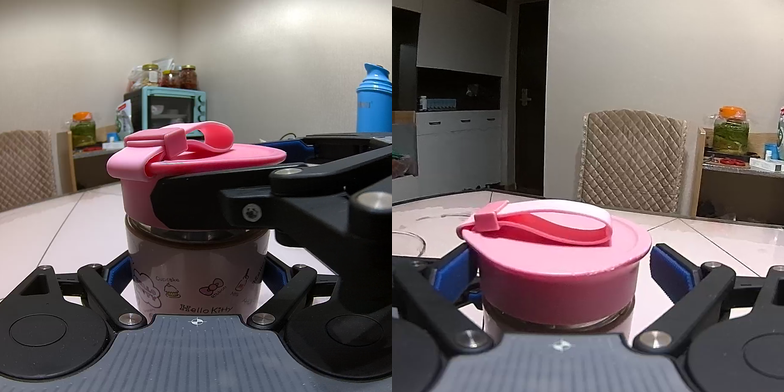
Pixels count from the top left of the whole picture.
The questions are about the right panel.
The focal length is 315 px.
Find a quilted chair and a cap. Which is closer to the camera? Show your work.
Quilted chair: at (631, 159), depth ≈ 122.6 cm
Cap: at (558, 282), depth ≈ 10.6 cm
Compare the depths: 10.6 < 122.6
Closer to the camera: cap
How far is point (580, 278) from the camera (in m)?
0.107
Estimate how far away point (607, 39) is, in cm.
133.2
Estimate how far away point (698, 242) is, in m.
0.474
